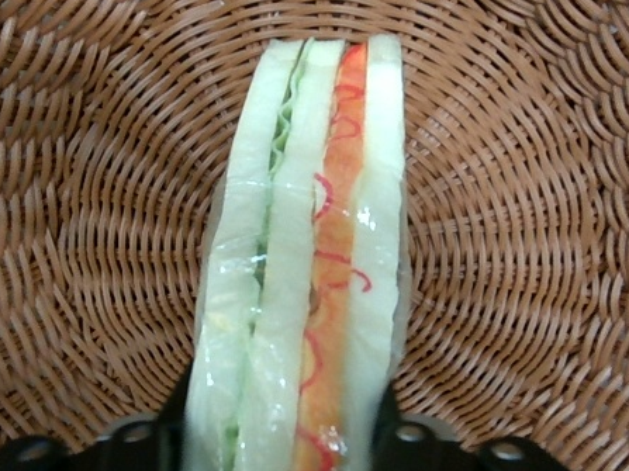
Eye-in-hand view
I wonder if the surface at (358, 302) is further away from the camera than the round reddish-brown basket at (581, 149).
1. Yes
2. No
2
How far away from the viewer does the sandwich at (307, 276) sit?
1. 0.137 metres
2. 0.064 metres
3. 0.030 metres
1
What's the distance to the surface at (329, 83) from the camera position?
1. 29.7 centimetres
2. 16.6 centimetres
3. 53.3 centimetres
2
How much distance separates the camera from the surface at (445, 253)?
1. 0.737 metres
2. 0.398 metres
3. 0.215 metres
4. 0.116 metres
3
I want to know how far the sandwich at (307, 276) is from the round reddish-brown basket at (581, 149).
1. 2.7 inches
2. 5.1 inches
2
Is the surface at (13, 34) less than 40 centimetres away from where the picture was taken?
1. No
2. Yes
2
